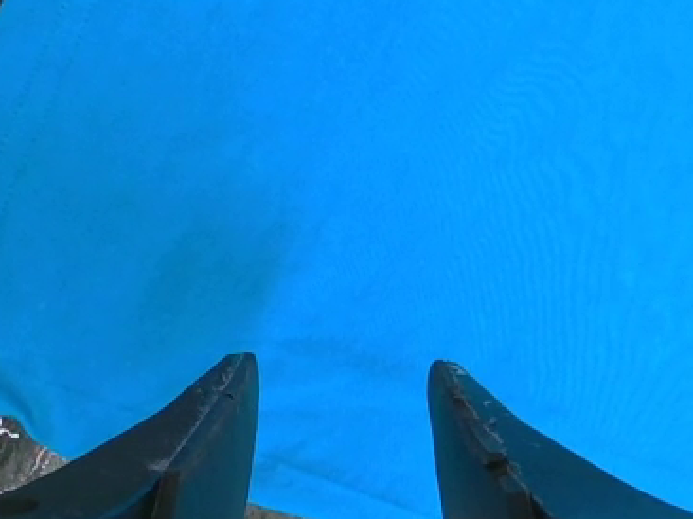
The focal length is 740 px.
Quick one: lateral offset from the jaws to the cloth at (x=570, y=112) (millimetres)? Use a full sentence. The left/right gap between the gripper fingers and the cloth at (x=570, y=112) measures 79 mm to the right.
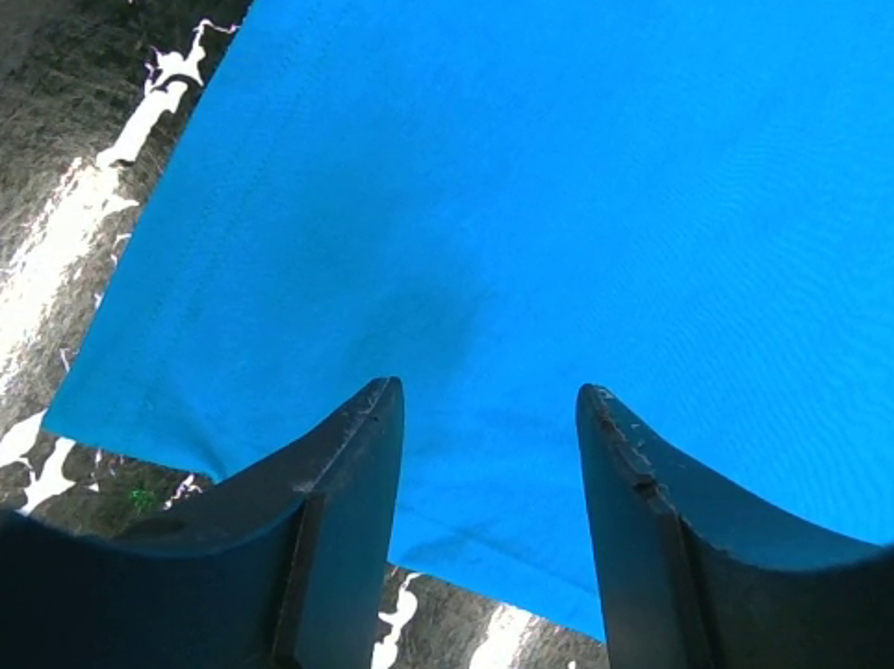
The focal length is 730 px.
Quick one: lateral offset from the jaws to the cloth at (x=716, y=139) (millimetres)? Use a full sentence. The left/right gap between the gripper fingers and the cloth at (x=716, y=139) measures 72 mm to the right.
